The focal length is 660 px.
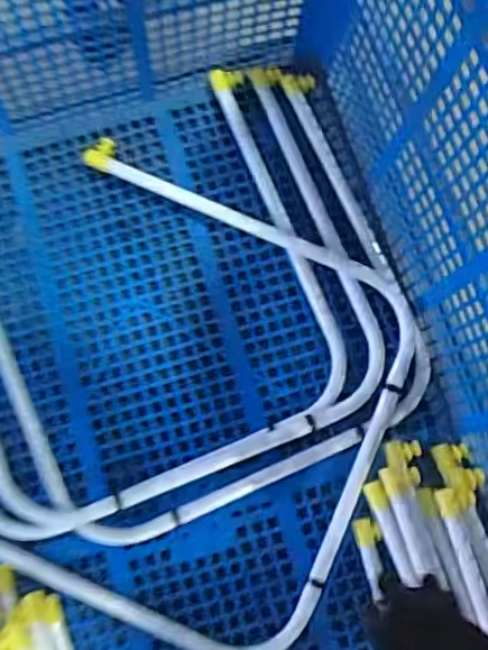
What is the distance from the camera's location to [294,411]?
751mm

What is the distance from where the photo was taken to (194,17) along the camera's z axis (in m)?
0.708

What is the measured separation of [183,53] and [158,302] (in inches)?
11.28

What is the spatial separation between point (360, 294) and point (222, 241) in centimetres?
17.3

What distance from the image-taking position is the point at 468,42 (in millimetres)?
547

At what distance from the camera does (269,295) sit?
2.571 ft

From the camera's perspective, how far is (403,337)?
2.462 ft

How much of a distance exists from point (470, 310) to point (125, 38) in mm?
455

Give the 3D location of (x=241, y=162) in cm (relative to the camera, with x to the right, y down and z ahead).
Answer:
(-0.4, -19.9, 81.8)

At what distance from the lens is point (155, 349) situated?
75.2cm

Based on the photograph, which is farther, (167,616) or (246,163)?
(246,163)

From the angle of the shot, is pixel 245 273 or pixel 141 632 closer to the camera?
pixel 141 632

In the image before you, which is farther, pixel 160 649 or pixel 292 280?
pixel 292 280

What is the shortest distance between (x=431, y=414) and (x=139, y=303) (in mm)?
353

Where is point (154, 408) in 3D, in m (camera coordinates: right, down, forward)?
(-0.102, 0.094, 0.741)

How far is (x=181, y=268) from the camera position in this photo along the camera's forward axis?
78.0 centimetres

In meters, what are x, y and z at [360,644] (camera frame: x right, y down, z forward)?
(0.121, 0.334, 0.697)

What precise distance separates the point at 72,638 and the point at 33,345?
1.041ft

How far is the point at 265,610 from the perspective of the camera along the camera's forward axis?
0.700 metres

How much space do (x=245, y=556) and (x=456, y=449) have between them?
258 mm

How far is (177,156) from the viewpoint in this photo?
2.671ft
